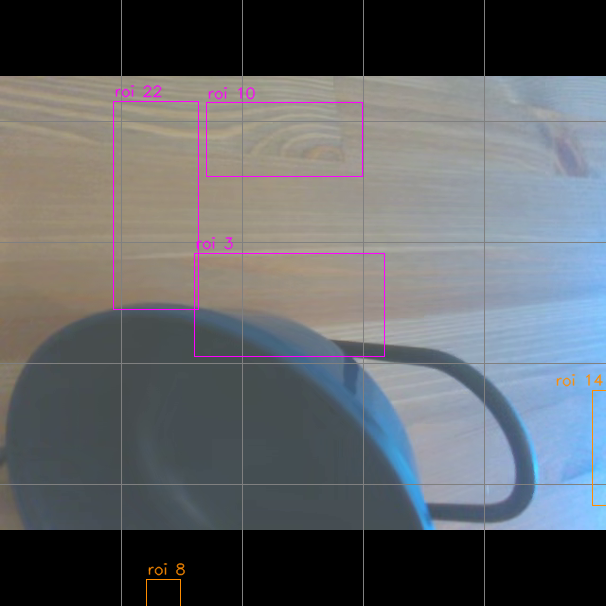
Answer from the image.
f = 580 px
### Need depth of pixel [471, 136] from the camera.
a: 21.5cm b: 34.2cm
b

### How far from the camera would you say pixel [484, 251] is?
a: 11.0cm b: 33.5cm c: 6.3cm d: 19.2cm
b

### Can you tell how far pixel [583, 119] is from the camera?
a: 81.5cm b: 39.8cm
b

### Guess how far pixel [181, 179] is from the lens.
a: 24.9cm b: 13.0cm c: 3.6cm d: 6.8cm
a

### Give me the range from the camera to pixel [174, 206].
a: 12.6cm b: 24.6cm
b

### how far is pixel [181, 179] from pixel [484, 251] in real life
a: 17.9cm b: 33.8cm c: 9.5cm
a

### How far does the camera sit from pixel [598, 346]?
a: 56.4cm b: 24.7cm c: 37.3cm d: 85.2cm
c

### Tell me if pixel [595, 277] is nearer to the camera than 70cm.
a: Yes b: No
a

